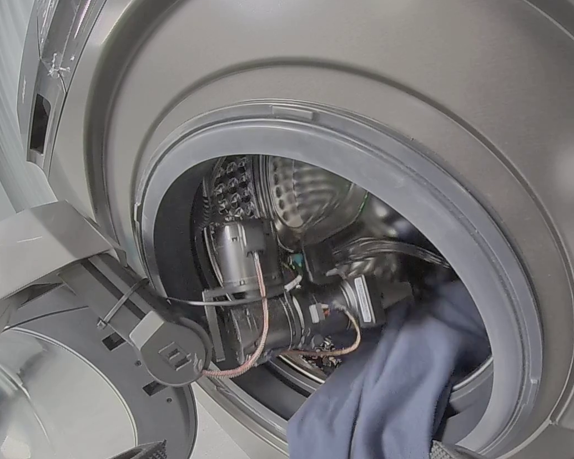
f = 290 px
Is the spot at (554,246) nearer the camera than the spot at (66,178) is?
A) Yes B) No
A

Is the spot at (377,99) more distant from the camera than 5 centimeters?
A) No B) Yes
B

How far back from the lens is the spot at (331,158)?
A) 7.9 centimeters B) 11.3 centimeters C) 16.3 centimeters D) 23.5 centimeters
B

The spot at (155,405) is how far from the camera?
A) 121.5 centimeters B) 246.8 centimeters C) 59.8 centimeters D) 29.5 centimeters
D

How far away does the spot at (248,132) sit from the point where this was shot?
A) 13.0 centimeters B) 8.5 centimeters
A

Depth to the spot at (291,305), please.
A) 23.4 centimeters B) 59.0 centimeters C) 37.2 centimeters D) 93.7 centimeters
A

